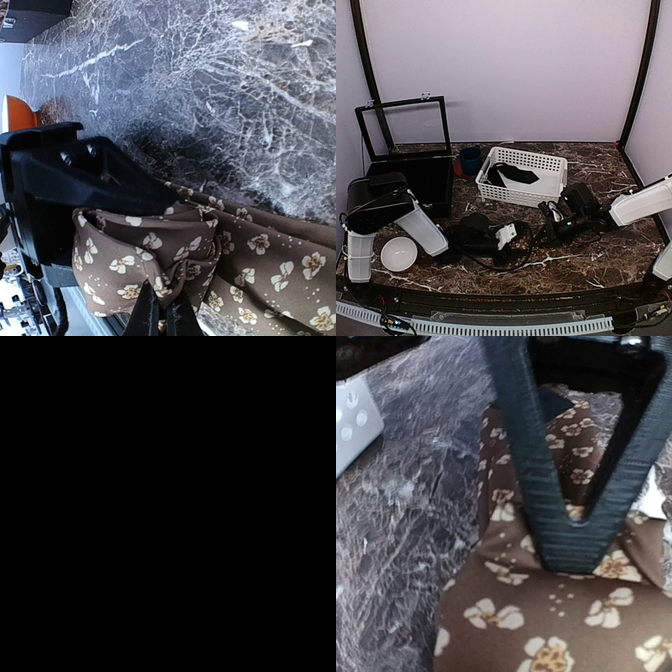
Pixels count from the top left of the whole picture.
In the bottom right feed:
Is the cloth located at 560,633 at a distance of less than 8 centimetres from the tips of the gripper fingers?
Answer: yes
